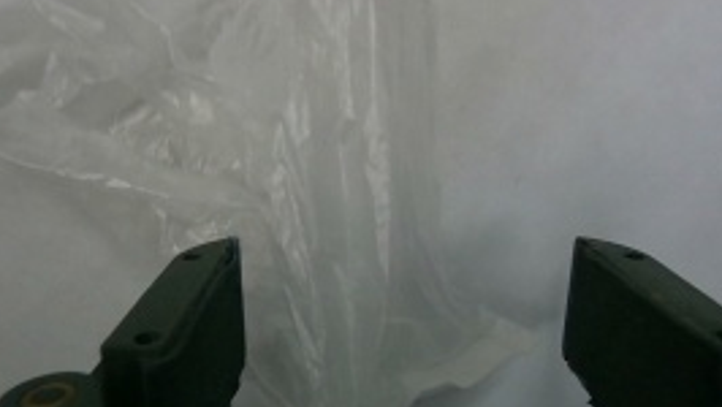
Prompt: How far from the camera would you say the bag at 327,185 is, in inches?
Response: Roughly 4.7 inches.

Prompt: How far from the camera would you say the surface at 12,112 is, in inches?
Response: Roughly 4.7 inches.

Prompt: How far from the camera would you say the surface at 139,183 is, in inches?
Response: Roughly 4.7 inches.

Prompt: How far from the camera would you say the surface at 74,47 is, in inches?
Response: Roughly 4.8 inches.

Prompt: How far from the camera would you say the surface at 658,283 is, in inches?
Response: Roughly 3.2 inches.

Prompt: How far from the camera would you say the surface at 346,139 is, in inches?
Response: Roughly 4.7 inches.

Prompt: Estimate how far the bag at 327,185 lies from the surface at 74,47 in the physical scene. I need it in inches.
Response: About 2.3 inches apart.

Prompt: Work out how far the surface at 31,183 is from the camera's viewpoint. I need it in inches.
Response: Somewhere near 4.7 inches.

